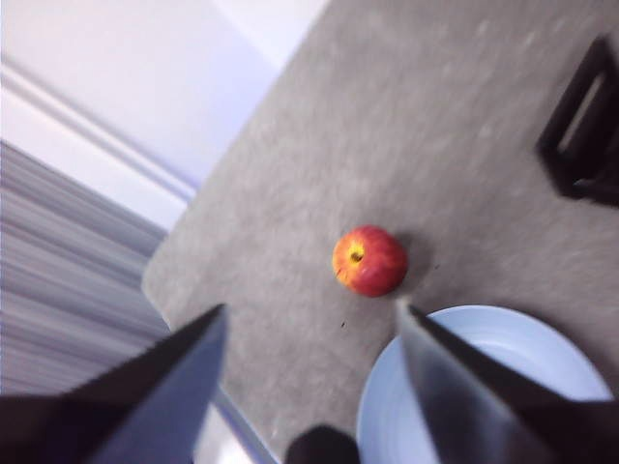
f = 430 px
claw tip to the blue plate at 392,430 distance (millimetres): 319
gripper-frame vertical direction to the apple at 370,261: down
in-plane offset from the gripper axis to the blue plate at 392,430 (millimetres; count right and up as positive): 69, -245
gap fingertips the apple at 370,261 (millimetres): 300
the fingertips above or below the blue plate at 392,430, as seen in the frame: above
